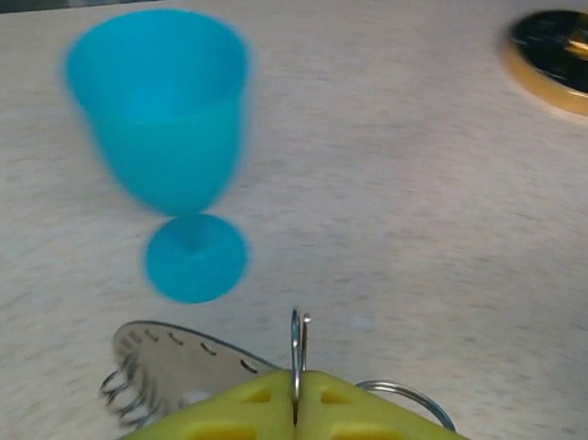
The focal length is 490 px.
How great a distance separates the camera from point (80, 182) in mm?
389

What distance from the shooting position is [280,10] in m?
0.548

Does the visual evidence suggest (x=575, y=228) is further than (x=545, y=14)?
No

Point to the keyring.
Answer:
[173,366]

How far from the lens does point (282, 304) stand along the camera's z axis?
334mm

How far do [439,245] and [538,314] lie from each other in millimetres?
81

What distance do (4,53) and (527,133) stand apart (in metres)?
0.510

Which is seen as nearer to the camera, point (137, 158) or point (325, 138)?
point (137, 158)

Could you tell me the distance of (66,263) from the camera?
1.130 feet

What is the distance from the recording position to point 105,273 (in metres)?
0.341

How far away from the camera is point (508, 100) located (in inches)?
18.63

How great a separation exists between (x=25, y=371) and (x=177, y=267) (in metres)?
0.112

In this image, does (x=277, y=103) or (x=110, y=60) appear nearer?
(x=110, y=60)

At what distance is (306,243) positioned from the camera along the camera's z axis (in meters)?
0.364

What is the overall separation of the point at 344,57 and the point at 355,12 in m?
0.087

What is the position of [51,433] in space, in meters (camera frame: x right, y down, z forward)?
(-0.139, 0.122, 0.278)

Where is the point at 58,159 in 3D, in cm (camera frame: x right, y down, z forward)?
(-19.4, -5.0, 40.2)

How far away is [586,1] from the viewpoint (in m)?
0.592
